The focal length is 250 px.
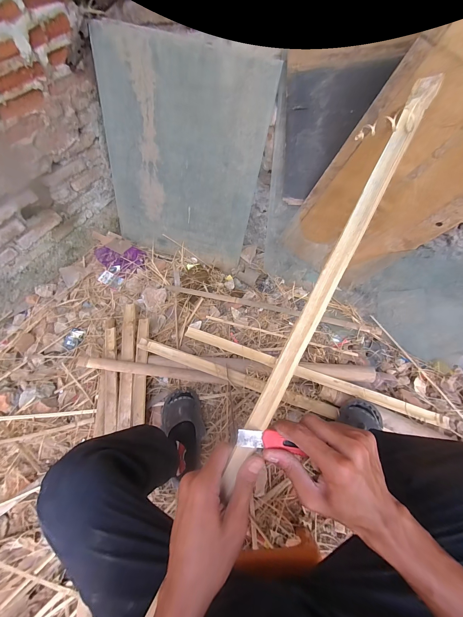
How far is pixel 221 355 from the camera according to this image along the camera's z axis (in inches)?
39.08

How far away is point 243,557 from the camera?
442 millimetres

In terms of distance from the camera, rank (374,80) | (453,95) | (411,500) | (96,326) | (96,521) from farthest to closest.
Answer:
(96,326) → (374,80) → (453,95) → (411,500) → (96,521)

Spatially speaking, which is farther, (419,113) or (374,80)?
(374,80)

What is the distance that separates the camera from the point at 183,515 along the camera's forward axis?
0.259m

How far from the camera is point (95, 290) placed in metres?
1.167

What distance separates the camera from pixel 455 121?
1.800 feet

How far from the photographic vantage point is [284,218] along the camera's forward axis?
1.010 metres

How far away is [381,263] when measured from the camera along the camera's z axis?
0.936 metres

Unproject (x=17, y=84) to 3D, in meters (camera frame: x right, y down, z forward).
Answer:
(-0.711, -0.746, 0.835)

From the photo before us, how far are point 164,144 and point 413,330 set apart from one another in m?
1.169

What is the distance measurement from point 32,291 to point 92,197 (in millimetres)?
520

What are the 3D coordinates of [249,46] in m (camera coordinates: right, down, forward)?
(0.052, -0.741, 0.710)

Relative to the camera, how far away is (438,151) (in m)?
0.606

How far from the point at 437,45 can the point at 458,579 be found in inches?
32.24

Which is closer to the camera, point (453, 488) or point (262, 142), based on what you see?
point (453, 488)

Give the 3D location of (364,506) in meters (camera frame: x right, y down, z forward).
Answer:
(0.131, 0.195, 0.248)

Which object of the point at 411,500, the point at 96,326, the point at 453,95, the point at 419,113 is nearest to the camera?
the point at 419,113

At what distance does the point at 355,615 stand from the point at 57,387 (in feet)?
3.329

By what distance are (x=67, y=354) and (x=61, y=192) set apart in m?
0.704

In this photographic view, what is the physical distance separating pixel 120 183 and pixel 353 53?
3.159 ft

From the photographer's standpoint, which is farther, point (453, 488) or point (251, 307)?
point (251, 307)

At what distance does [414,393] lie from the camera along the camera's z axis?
2.903 feet
